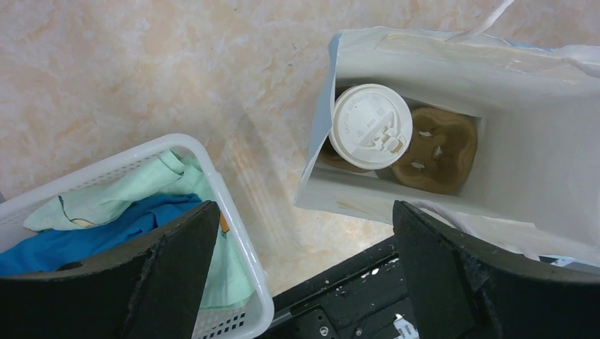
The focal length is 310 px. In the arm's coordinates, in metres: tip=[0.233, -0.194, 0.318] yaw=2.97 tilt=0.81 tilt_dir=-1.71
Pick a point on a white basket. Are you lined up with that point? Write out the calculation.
White basket: at (237, 219)
Going straight down, the gripper lands at: (312, 170)
Gap right in the picture ≈ -0.086 m
Gap up in the picture ≈ -0.052 m
Picture right, in the arm's axes = (cos(yaw), sin(yaw)) = (cos(2.97), sin(2.97)) = (-0.985, 0.171)
Picture up, in the arm's axes = (-sin(yaw), cos(yaw)) = (-0.171, -0.985)
Move = gap right × picture right + gap up × picture up = -0.086 × (-0.985, 0.171) + (-0.052) × (-0.171, -0.985) = (0.094, 0.037) m
Goal = tip + move = (0.233, -0.194) + (0.094, 0.037) = (0.327, -0.157) m
Length of the move = √(0.094² + 0.037²) = 0.101 m
Lined up (within 0.02 m)? 0.101 ≥ 0.02, so no
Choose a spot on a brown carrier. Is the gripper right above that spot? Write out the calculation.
Brown carrier: at (439, 152)
Going straight down, the gripper lands at: (312, 170)
Gap right in the picture ≈ 0.181 m
Gap up in the picture ≈ 0.029 m
Picture right, in the arm's axes = (cos(yaw), sin(yaw)) = (cos(2.97), sin(2.97)) = (-0.985, 0.171)
Picture up, in the arm's axes = (-sin(yaw), cos(yaw)) = (-0.171, -0.985)
Move = gap right × picture right + gap up × picture up = 0.181 × (-0.985, 0.171) + 0.029 × (-0.171, -0.985) = (-0.183, 0.002) m
Goal = tip + move = (0.233, -0.194) + (-0.183, 0.002) = (0.050, -0.192) m
Length of the move = √((-0.183)² + 0.002²) = 0.183 m
Lined up (within 0.02 m)? 0.183 ≥ 0.02, so no
